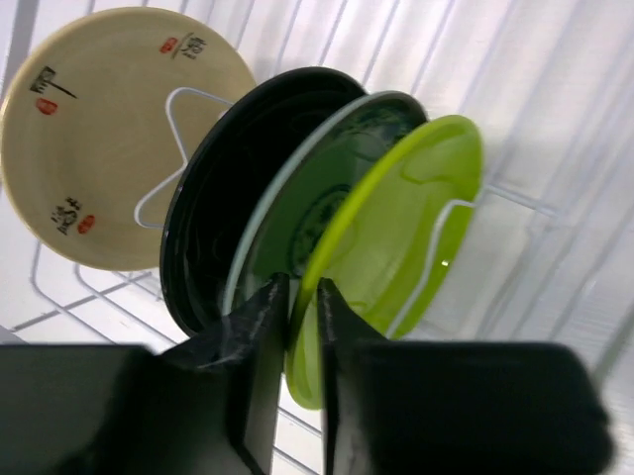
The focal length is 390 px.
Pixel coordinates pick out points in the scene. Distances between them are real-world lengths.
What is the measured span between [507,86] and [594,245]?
104 mm

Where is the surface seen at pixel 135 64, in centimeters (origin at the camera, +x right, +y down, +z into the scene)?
(-9.4, -9.1, 19.5)

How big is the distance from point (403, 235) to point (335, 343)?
0.115 m

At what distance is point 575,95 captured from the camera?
0.214 m

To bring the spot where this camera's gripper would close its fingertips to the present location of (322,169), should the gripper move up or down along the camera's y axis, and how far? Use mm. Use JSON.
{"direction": "up", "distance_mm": 44}

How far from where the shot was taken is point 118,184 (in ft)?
0.721

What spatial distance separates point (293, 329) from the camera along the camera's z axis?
0.125 metres

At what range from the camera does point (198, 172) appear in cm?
14.2

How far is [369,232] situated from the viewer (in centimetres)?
16.7

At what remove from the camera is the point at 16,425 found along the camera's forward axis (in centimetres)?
3.0

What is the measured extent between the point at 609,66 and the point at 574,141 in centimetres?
4.2

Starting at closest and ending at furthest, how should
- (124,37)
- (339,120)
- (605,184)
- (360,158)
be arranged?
(339,120) → (360,158) → (124,37) → (605,184)

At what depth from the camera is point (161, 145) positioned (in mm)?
228

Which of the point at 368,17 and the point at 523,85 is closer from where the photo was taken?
the point at 523,85

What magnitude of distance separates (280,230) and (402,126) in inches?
2.86

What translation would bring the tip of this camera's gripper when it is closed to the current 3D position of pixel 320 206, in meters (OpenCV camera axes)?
(0.007, -0.031, 0.005)

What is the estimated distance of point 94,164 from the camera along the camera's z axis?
0.673ft

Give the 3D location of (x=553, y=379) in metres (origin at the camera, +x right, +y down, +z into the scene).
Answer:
(0.019, 0.011, 0.032)

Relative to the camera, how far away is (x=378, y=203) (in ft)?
0.523

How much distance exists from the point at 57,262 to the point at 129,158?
0.206 metres

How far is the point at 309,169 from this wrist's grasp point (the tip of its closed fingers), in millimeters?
44

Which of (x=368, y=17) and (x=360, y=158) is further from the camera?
(x=368, y=17)

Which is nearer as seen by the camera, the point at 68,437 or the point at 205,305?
the point at 68,437

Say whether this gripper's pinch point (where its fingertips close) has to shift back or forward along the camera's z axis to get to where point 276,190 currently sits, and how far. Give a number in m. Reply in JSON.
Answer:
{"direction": "back", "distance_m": 0.026}

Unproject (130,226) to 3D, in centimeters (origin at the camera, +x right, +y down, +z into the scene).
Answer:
(-11.5, -1.0, 23.4)

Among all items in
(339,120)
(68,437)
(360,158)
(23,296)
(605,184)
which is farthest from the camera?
(23,296)

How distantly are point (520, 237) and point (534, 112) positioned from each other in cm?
7.3
